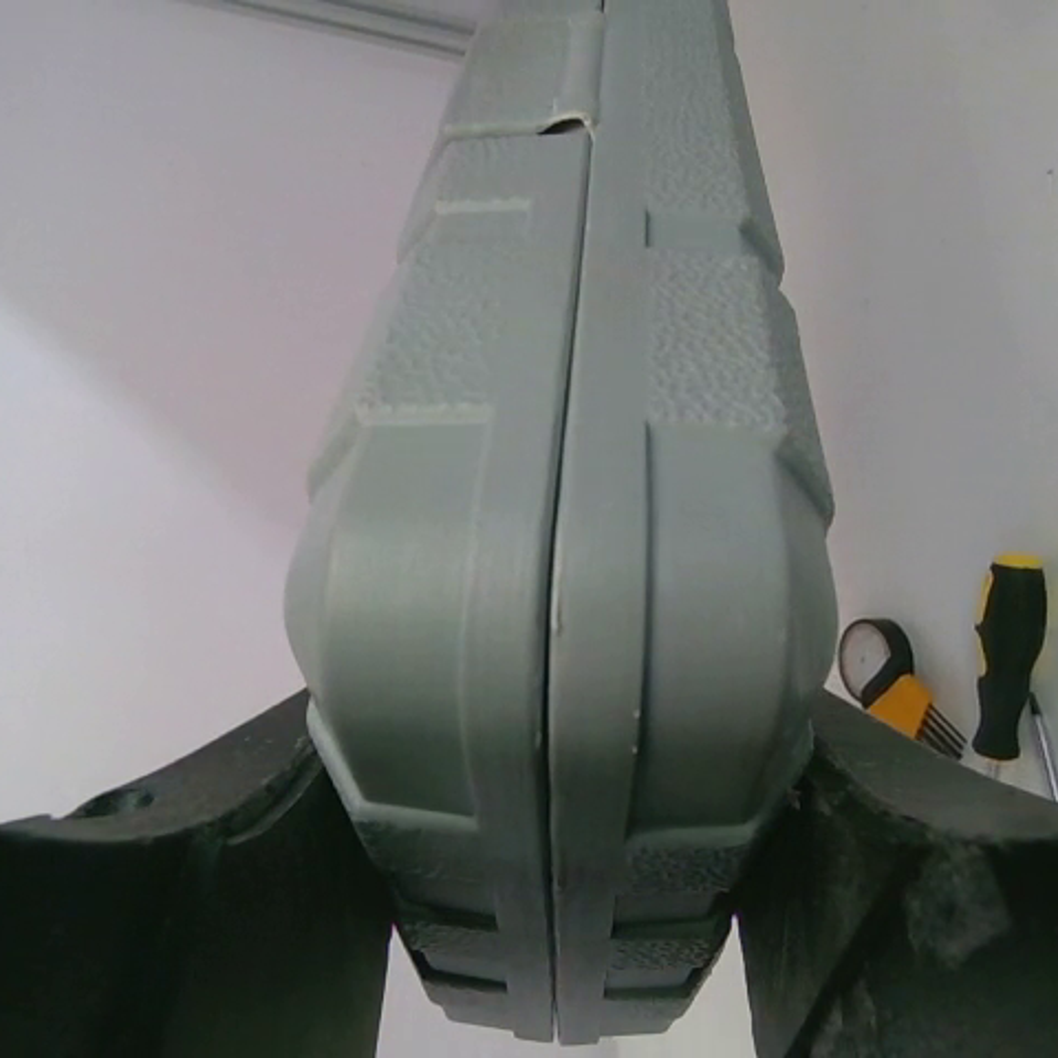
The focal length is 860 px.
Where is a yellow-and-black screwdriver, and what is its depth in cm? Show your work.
Position in the image: (1015, 589)
Edge pixels: (1000, 557), (1017, 757)
Size in pixels = sqrt((1017 - 1000)^2 + (757 - 557)^2) = 201 px
True size ≈ 8.1 cm
Depth = focal length * true size / size in pixels = 860 * 8.1 / 201 = 34.7 cm
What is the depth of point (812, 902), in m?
0.083
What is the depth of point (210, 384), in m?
0.733
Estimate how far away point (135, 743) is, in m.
0.654
